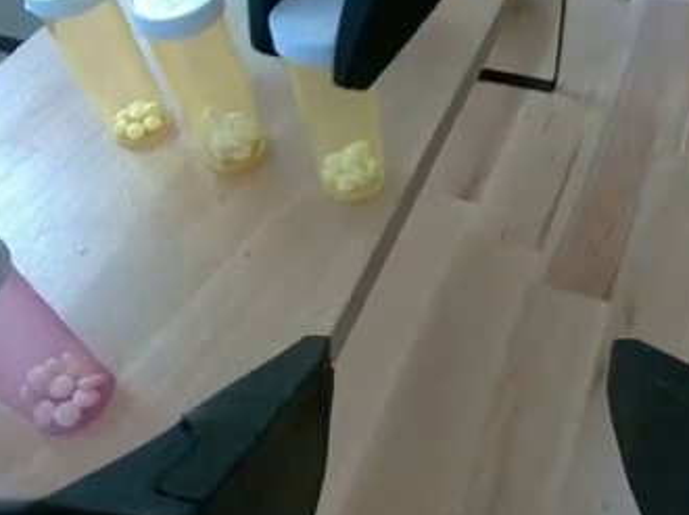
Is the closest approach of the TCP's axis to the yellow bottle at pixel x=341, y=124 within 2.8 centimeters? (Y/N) N
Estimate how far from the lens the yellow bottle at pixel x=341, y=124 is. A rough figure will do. 20 centimeters from the camera.
